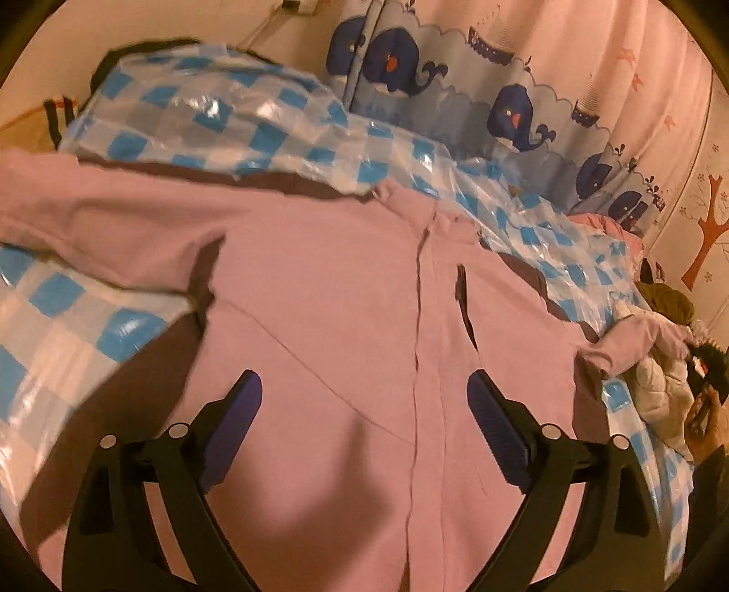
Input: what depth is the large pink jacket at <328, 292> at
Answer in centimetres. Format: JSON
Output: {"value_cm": 24.2}
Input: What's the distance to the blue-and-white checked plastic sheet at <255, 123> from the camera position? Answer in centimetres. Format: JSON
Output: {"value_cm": 38.1}
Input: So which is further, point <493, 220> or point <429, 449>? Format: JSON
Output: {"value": "point <493, 220>"}
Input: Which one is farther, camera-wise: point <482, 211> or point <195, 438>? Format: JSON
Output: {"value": "point <482, 211>"}
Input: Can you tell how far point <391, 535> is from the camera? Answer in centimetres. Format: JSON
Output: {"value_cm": 12.3}
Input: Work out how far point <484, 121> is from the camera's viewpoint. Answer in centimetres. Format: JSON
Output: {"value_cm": 68.3}
